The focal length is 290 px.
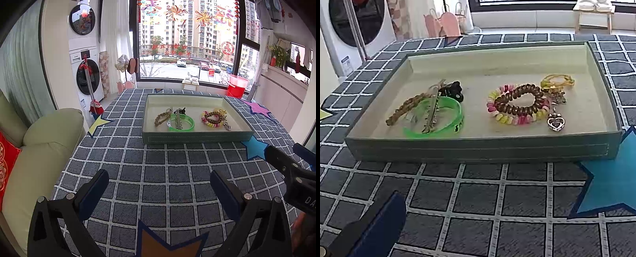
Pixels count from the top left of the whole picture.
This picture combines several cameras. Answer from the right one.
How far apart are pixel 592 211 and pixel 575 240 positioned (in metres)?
0.032

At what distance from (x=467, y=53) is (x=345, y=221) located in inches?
11.64

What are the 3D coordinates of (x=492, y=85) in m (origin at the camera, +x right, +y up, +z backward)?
(0.019, 0.058, -0.390)

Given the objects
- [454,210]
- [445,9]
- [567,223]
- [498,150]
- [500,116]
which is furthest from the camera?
[445,9]

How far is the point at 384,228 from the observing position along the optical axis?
8.8 centimetres

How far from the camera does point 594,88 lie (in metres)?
0.349

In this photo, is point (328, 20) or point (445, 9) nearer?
point (328, 20)

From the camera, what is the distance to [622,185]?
0.751 ft

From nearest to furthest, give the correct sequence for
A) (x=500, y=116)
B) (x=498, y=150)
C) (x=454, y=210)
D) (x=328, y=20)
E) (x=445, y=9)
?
(x=454, y=210), (x=498, y=150), (x=500, y=116), (x=328, y=20), (x=445, y=9)

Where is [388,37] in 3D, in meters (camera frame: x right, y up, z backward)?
(-0.643, 0.618, -1.876)

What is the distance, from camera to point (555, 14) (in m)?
1.920

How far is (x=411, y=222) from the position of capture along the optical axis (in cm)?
24.2

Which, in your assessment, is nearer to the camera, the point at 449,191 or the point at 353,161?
the point at 449,191

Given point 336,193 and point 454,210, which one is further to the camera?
point 336,193

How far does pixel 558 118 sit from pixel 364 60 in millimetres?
1303

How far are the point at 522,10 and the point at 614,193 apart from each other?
2002mm

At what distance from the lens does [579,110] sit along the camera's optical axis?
0.318 meters

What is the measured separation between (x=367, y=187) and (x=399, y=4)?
6.155 ft

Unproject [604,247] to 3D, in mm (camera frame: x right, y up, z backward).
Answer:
(92, -92, -189)

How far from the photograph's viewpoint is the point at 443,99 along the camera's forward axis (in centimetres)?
35.6

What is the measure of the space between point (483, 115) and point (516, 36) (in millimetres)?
240

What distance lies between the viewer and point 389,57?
0.545 meters

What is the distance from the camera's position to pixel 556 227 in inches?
8.42
